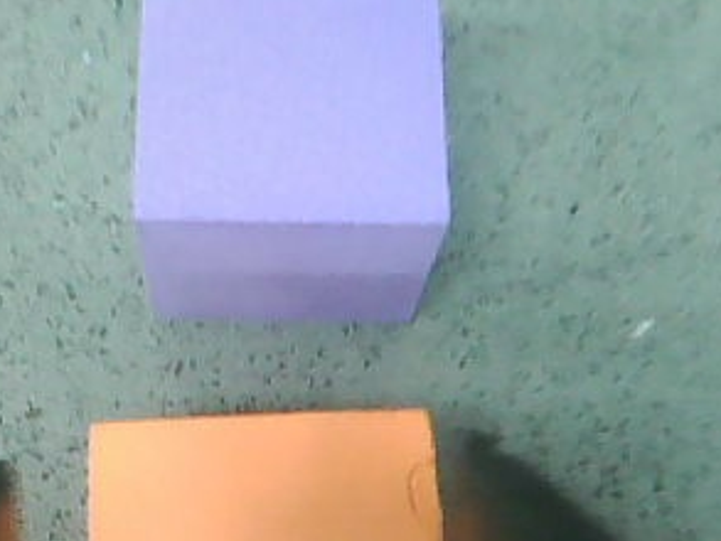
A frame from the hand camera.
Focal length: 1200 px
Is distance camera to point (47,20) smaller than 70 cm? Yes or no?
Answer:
yes
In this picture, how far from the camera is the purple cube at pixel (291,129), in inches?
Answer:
9.3 in
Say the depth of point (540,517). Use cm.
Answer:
10.6 cm
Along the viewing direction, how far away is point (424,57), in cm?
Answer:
24.4 cm
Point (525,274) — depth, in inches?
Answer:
11.7 in
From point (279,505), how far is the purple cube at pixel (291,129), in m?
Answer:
0.073 m
